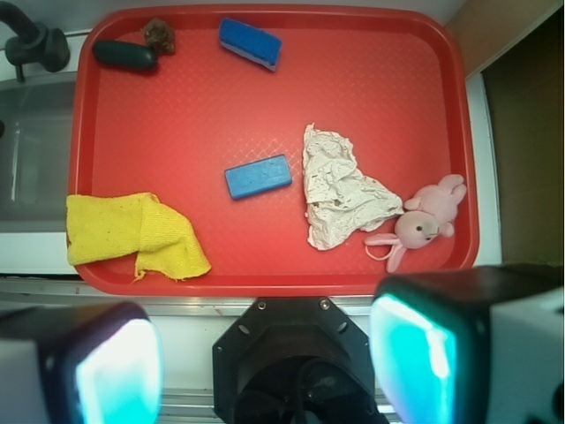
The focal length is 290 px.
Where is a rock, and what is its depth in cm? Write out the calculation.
Pixel: (160, 36)
Edges: (151, 47), (171, 27)
Size in pixels = √((171 − 151)² + (47 − 27)²) = 28 px
True size ≈ 3.2 cm
Depth = focal length × true size / size in pixels = 290 × 3.2 / 28 = 33.1 cm
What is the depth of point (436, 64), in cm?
33.4
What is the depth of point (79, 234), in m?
0.28
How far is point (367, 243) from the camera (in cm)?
30.6
